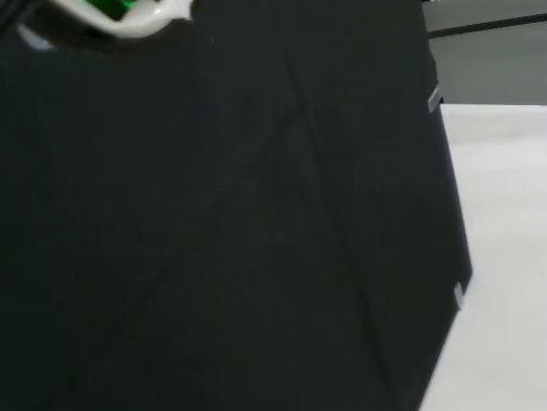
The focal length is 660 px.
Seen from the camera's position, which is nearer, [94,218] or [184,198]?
[94,218]

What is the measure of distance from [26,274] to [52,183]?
5.6cm

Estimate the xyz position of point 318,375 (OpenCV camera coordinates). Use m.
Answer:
(0.047, 0.175, 0.676)

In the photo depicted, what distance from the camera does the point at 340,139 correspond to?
2.307 feet

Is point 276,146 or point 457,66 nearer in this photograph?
point 276,146

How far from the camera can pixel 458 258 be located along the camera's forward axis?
1.05 meters

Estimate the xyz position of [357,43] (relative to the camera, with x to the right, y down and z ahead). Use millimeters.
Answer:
(92, -176, 731)

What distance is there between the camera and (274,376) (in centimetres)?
60.5

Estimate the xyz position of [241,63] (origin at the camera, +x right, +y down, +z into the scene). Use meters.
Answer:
(-0.027, -0.118, 0.552)

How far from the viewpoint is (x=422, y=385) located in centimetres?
92.5

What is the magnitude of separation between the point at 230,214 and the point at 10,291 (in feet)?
0.69

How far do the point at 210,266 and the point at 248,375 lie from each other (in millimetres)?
114

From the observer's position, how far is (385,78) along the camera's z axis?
79.4cm

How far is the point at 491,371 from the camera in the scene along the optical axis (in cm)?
91.7

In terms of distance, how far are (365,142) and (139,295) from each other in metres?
0.38

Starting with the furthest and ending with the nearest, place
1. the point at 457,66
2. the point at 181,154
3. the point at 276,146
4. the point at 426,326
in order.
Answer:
1. the point at 457,66
2. the point at 426,326
3. the point at 276,146
4. the point at 181,154

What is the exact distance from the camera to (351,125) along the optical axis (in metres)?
0.72

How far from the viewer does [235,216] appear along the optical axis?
550mm

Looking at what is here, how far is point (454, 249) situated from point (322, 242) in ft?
1.38

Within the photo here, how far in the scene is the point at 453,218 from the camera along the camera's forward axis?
1.02 meters

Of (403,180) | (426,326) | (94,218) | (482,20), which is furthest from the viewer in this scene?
(482,20)

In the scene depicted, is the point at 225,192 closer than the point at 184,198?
No

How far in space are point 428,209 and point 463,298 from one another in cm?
21.7
